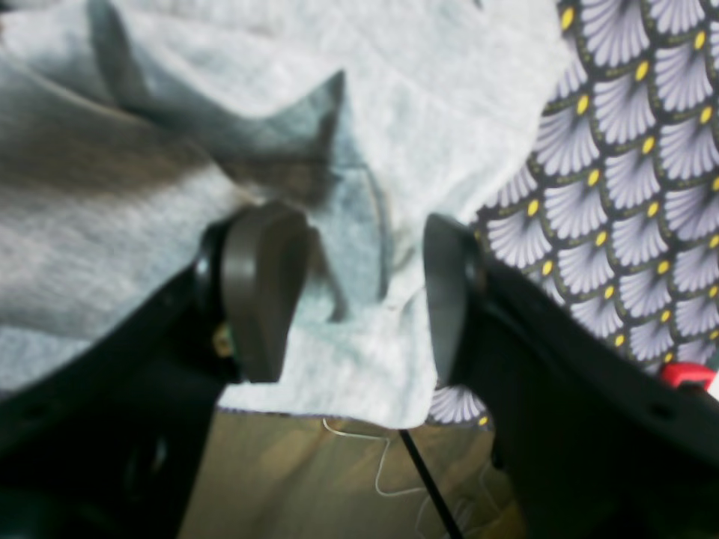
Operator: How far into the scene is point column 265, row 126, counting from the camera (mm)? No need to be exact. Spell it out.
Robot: one hundred five millimetres
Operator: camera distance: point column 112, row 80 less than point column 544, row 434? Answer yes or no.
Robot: no
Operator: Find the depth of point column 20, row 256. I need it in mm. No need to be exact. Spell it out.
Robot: one hundred two millimetres
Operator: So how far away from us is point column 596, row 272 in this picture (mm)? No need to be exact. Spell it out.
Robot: one hundred seventy-nine millimetres
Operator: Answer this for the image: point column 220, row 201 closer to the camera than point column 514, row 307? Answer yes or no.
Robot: no
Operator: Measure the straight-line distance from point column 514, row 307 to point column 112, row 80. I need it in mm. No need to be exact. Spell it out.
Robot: one hundred millimetres
